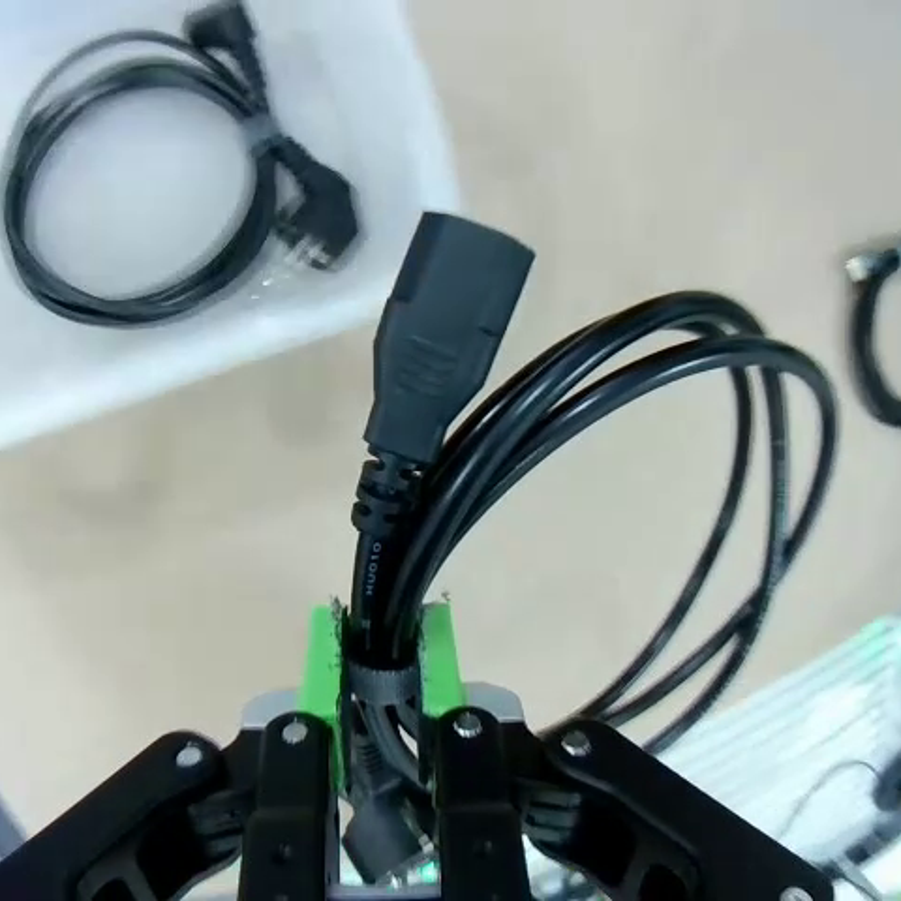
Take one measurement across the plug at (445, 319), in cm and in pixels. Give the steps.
Physical size ≈ 4.3 cm
Opposite edges: (391, 455), (482, 226)
Apparent size = √((482 − 391)² + (455 − 226)²) = 246 px
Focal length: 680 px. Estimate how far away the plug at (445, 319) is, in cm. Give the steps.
Distance from the camera = focal length × physical size ÷ apparent size = 680 × 4.3 ÷ 246 = 11.9 cm
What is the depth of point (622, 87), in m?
0.353
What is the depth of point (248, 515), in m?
0.375
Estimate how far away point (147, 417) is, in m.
0.357
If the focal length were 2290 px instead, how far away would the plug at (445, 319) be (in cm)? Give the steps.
Distance from the camera = focal length × physical size ÷ apparent size = 2290 × 4.3 ÷ 246 = 40.0 cm
